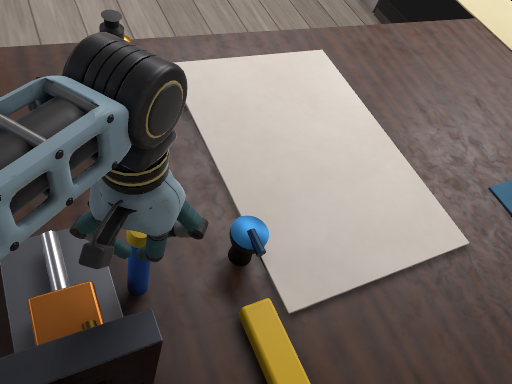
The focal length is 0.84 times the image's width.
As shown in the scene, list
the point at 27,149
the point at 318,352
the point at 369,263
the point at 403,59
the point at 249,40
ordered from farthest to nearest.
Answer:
1. the point at 403,59
2. the point at 249,40
3. the point at 369,263
4. the point at 318,352
5. the point at 27,149

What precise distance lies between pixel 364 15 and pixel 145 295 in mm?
3137

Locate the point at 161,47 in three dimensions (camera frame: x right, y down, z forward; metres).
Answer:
(-0.215, -0.329, 0.989)

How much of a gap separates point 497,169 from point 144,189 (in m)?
0.933

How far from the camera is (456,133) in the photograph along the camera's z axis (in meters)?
1.065

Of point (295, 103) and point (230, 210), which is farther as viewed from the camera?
point (295, 103)

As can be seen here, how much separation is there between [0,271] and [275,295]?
0.404 m

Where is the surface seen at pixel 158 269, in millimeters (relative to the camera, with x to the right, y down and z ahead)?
(-151, 120, 672)

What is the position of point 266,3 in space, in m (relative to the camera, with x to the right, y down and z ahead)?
(0.073, -1.305, 3.004)

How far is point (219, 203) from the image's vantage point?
0.772 meters

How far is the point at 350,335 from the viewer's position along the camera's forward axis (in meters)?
0.684

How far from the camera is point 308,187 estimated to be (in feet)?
2.738

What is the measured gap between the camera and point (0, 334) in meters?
0.566

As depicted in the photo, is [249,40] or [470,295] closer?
[470,295]

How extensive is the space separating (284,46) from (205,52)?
21.7 centimetres

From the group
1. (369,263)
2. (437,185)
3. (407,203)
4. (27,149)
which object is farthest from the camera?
(437,185)

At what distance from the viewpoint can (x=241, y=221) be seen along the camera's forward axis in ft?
2.183

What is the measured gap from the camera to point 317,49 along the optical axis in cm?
113.6

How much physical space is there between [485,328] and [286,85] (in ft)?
2.083

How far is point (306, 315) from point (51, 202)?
50.9 centimetres

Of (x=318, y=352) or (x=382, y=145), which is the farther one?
(x=382, y=145)

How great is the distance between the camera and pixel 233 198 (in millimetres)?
776

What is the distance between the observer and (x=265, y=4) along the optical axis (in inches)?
117.84
